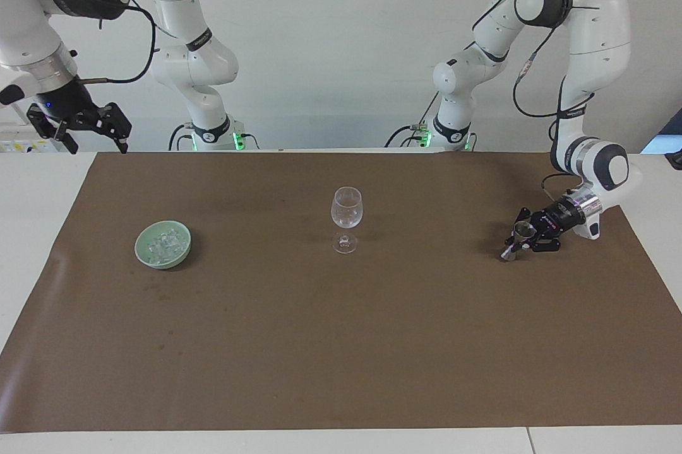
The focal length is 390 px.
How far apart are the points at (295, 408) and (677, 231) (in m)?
1.158
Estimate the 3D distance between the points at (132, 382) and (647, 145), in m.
2.687
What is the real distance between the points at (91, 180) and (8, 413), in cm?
64.4
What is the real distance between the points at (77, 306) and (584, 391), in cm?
116.3
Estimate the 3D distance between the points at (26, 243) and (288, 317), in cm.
73.2
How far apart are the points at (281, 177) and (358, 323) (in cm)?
51.3
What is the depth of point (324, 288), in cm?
96.6
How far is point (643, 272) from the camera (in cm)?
101.8
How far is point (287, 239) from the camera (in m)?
1.050
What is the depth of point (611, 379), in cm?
85.2
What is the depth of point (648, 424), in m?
0.804
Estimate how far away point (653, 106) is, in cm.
192.2
